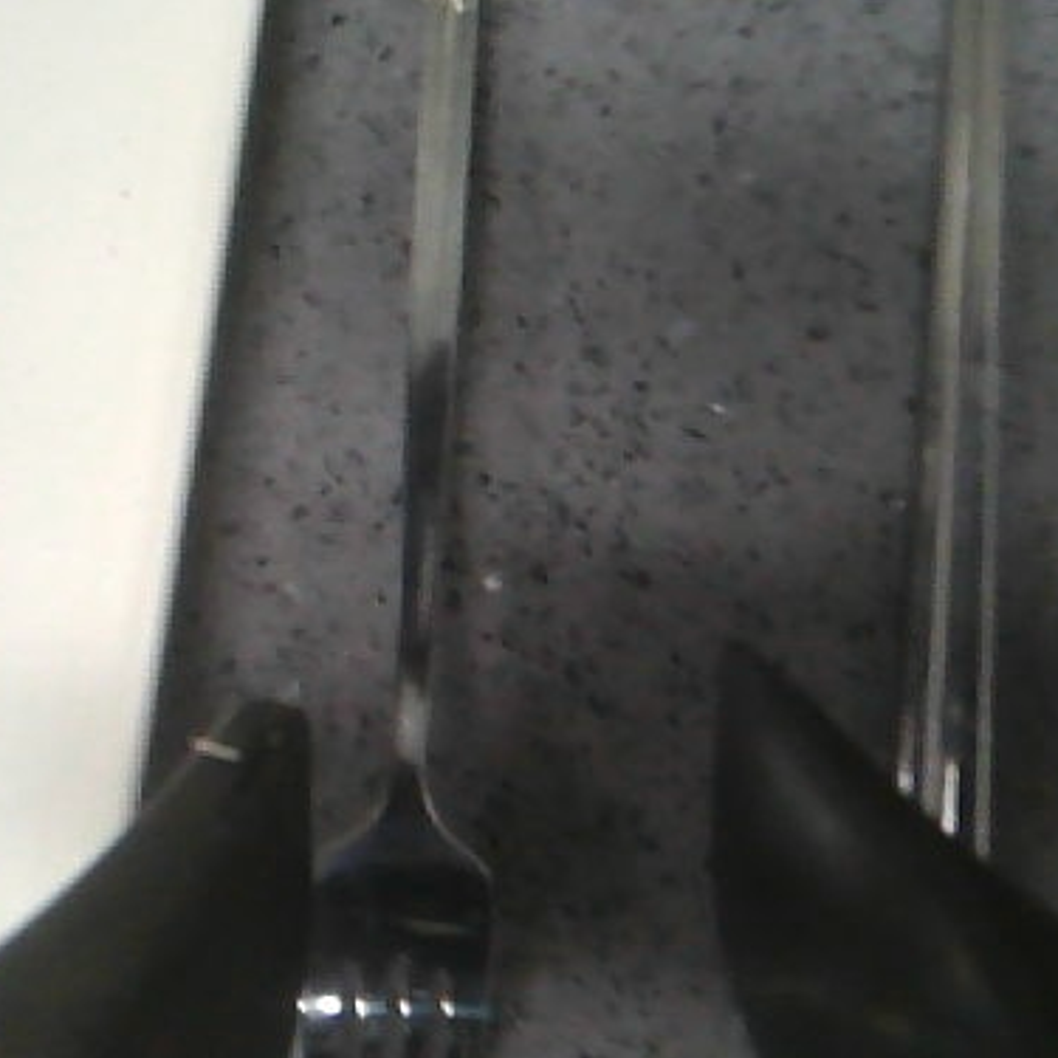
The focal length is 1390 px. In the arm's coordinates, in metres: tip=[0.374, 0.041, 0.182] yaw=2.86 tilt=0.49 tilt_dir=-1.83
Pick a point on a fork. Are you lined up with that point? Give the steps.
Fork: at (393, 1005)
Spot straight below the gripper: (532, 723)
Gap right in the image ≈ -0.018 m
Gap up in the image ≈ -0.033 m
Image right, in the arm's axes = (cos(yaw), sin(yaw)) = (cos(2.86), sin(2.86)) = (-0.961, 0.278)
Image up, in the arm's axes = (-sin(yaw), cos(yaw)) = (-0.278, -0.961)
Move = gap right * image right + gap up * image up = -0.018 * (-0.961, 0.278) + (-0.033) * (-0.278, -0.961) = (0.026, 0.027) m
Target = tip + move = (0.374, 0.041) + (0.026, 0.027) = (0.400, 0.068) m
Distance to move = sqrt(0.026^2 + 0.027^2) = 0.037 m
Lined up (within 0.02 m)? 0.037 >= 0.02, so no
